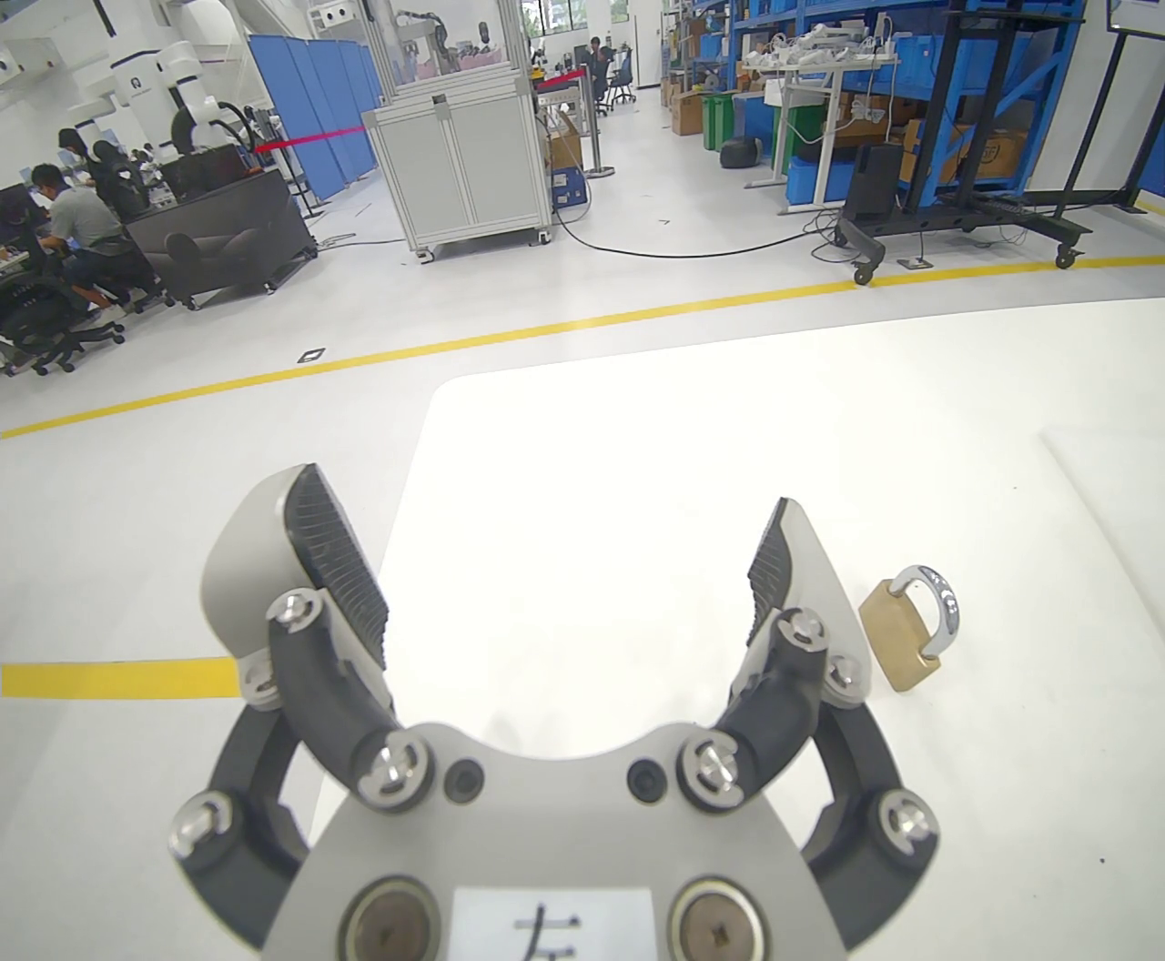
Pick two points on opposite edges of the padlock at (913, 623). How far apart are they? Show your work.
True size: about 4.3 cm
Endpoints: (889, 579), (937, 668)
Size in the image = sqrt((937 - 889)^2 + (668 - 579)^2) = 101 px
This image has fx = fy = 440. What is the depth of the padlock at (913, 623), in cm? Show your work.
Distance from the camera = focal length * true size / size in the image = 440 * 4.3 / 101 = 18.7 cm
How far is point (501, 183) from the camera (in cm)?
267.6
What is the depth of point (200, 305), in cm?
322.7
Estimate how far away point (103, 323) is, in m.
3.206
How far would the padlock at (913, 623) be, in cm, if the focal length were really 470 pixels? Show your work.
Distance from the camera = focal length * true size / size in the image = 470 * 4.3 / 101 = 20.0 cm
